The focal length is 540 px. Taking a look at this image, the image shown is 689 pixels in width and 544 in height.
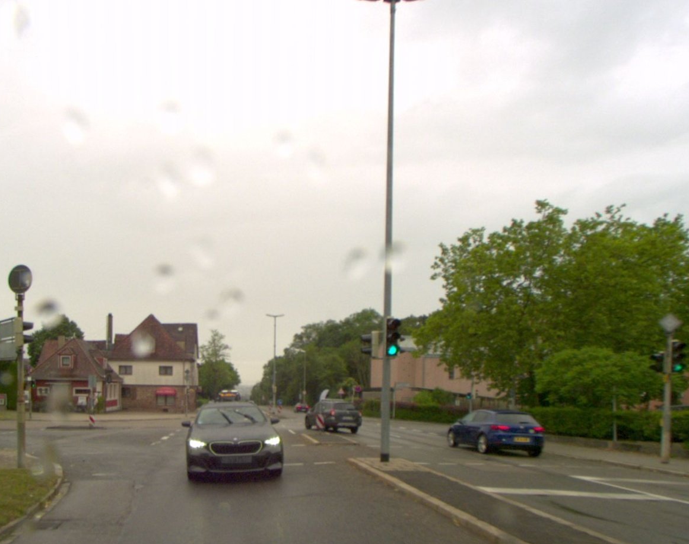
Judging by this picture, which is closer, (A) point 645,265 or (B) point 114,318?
(A) point 645,265

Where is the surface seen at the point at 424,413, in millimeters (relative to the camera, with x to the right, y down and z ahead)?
(6734, 12550, 49390)

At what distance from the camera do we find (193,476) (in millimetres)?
9007

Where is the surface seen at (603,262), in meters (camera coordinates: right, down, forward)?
(10.92, 0.00, 28.15)

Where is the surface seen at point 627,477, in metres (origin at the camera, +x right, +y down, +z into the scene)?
(6.79, 5.18, 14.55)

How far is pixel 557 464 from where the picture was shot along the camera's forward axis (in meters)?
16.8

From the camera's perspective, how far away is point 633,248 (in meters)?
29.7

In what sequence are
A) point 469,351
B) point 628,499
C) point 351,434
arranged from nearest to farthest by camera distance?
point 628,499 < point 351,434 < point 469,351

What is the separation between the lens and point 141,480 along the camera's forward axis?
10252 mm

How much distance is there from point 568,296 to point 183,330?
4939 centimetres

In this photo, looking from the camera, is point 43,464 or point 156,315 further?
point 156,315

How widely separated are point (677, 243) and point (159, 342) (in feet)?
153

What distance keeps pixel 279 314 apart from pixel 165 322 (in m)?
21.3

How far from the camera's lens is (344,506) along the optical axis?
7.89 m

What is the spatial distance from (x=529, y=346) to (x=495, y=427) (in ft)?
34.6

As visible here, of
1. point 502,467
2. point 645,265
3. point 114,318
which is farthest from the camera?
point 114,318

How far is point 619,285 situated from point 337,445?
15.6m

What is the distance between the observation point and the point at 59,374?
153 ft

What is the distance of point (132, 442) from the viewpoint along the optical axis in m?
18.7

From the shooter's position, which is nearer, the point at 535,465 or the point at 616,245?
the point at 535,465

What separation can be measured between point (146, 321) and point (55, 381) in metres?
16.2

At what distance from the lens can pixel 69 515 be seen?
667 centimetres

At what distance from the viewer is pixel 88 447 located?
53.6ft
